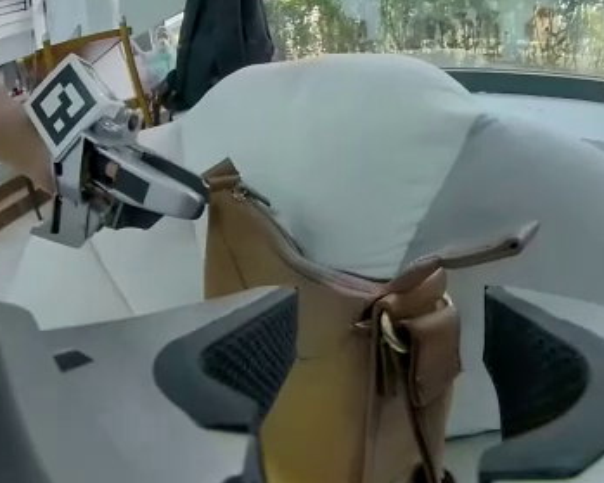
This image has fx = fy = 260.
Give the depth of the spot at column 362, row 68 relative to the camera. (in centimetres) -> It's roughly 24.8 centimetres from the lens.
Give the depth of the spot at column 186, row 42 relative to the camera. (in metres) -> Estimated at 0.647 metres.
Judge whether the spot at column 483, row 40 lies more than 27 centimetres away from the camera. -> Yes
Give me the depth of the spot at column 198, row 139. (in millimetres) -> Close to 419 millimetres.
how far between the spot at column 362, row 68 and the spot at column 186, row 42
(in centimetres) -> 69.9 centimetres or so.
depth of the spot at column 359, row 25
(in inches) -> Close to 23.2 inches.
